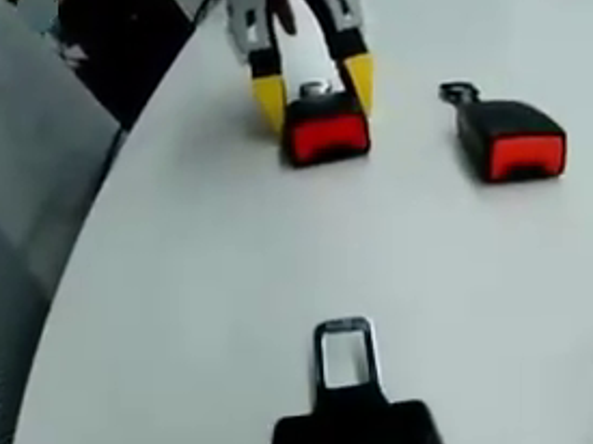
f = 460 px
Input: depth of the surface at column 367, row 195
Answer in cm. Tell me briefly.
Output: The surface at column 367, row 195 appears at a camera distance of 25 cm.
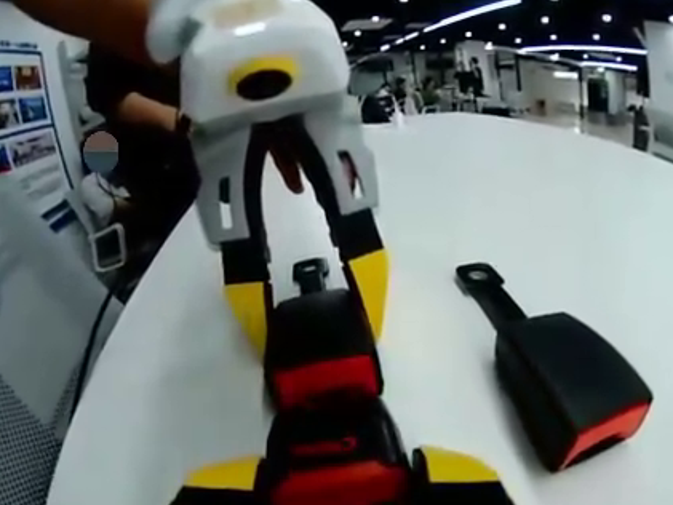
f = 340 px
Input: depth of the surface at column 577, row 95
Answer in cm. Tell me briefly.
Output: The surface at column 577, row 95 appears at a camera distance of 420 cm.
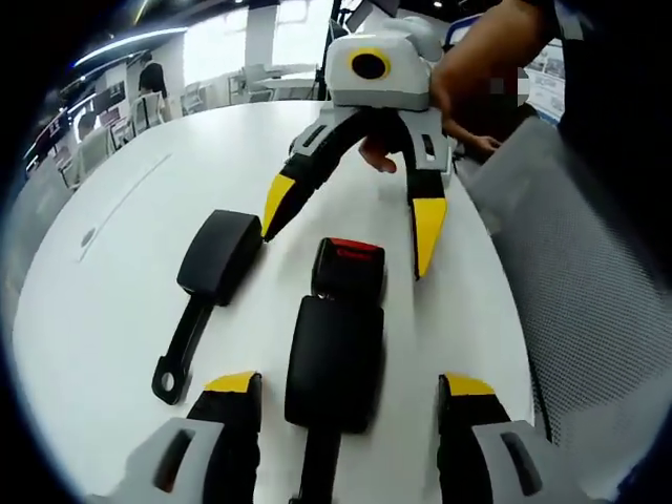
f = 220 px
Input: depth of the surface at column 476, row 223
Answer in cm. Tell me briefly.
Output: The surface at column 476, row 223 appears at a camera distance of 24 cm.
